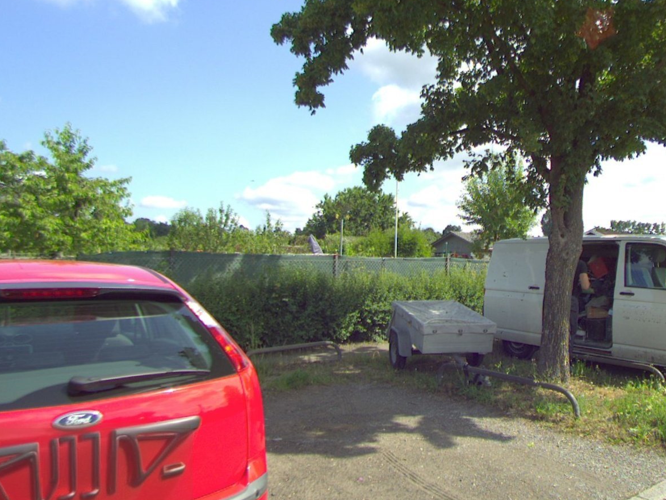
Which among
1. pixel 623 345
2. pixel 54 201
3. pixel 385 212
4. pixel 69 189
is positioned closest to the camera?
pixel 623 345

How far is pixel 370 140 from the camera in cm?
901

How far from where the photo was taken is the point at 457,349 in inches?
274

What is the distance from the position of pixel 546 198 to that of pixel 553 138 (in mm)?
693

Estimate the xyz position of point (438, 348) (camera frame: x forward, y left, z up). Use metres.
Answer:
(6.93, -1.34, -1.19)

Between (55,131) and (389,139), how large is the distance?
9150mm

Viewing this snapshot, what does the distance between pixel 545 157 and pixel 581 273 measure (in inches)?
69.2

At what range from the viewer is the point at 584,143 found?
5975 mm

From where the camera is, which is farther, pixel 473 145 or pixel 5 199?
pixel 5 199

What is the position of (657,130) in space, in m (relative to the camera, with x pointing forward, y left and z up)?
(5.57, -3.37, 1.19)

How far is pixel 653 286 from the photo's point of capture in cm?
750

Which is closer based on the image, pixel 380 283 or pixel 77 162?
pixel 380 283

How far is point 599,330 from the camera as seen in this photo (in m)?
7.51

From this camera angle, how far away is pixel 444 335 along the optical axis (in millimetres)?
6945

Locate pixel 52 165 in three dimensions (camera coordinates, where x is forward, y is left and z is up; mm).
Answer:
(13171, 6109, 1774)

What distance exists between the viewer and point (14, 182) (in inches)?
548

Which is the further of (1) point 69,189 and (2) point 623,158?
(1) point 69,189

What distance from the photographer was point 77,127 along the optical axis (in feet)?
46.8

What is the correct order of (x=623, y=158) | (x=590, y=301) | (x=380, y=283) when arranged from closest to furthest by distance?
(x=623, y=158) → (x=590, y=301) → (x=380, y=283)

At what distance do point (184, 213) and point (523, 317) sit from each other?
1796cm

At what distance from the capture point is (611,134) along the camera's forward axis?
6.65 meters

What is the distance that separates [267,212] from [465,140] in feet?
56.5

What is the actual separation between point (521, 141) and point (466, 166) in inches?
32.0
